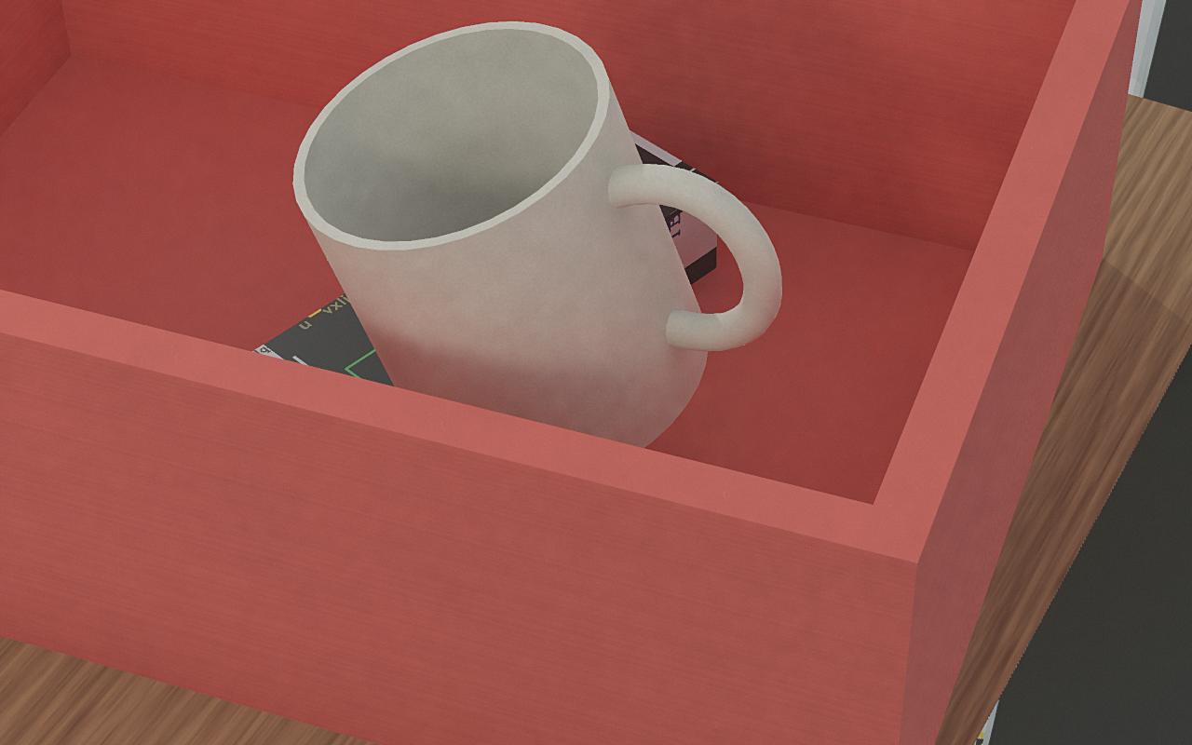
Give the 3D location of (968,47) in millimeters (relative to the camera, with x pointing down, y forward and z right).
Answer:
(-98, 767, 112)

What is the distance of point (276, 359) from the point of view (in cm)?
61.1

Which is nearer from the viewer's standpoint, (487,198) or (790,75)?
(487,198)

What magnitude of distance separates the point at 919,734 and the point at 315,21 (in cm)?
34.6

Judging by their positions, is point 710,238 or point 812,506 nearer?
point 812,506

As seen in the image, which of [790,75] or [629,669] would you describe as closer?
[629,669]

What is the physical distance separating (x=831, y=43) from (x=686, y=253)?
79 mm

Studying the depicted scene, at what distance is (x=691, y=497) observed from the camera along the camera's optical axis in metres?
0.575

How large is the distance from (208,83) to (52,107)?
0.177ft

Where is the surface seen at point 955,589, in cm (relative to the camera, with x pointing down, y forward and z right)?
(5.4, 64.1, 9.0)

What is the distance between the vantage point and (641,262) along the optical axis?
65.5cm

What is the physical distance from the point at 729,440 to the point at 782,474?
0.021 meters

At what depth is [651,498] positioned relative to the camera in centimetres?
57.6

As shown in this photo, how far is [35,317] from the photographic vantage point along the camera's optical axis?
624mm

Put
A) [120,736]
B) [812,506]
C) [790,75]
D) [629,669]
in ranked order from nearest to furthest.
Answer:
[812,506]
[629,669]
[120,736]
[790,75]

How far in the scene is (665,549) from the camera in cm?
58.6

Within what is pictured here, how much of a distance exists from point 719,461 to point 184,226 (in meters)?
0.204

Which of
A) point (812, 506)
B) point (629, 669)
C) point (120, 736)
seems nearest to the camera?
point (812, 506)

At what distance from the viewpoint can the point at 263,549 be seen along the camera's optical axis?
2.099 ft

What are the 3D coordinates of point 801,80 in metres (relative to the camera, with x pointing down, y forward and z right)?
(-0.091, 0.797, 0.064)

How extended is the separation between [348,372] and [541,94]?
0.102m

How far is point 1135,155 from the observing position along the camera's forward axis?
0.857 metres

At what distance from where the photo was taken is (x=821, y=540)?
1.855ft
